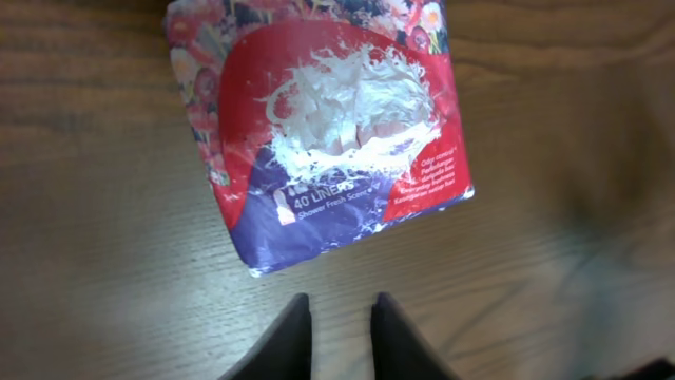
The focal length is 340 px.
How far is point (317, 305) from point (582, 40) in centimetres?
28.7

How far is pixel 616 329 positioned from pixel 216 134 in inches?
19.33

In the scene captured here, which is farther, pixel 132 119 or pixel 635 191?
pixel 635 191

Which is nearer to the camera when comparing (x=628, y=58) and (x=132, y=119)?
(x=132, y=119)

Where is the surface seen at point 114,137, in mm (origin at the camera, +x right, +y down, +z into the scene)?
(-114, -27, 171)

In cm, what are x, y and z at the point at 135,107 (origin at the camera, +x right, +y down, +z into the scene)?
(-10.3, -4.2, 17.1)

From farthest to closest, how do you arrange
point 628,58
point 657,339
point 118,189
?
point 657,339
point 628,58
point 118,189

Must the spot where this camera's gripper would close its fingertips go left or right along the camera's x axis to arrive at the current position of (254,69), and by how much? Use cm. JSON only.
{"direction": "left", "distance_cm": 3.2}

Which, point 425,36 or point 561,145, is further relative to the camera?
point 561,145

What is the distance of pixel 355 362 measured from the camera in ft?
0.873

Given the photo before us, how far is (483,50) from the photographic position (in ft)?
0.771

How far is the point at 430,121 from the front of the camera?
0.159m

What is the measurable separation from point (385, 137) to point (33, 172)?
169 millimetres

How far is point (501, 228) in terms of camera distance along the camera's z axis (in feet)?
0.938

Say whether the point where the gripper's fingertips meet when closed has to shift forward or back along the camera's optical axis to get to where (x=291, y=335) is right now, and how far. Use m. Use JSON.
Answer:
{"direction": "back", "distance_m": 0.019}

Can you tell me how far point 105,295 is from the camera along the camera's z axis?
189 mm

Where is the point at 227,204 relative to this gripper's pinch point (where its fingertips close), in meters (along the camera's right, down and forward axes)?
(-0.047, -0.028, 0.049)

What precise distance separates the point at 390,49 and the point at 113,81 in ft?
0.438

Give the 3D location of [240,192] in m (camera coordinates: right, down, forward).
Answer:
(-0.042, 0.001, 0.143)

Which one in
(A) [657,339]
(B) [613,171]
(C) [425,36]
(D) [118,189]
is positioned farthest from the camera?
(A) [657,339]

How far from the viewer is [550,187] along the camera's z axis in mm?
294

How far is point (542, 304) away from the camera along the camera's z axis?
33.3 cm

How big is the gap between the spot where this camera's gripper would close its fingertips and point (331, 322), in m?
0.165

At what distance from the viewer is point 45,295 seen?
0.178 metres

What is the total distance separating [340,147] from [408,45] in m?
0.055

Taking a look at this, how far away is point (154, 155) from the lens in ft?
0.588

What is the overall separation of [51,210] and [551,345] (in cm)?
43.8
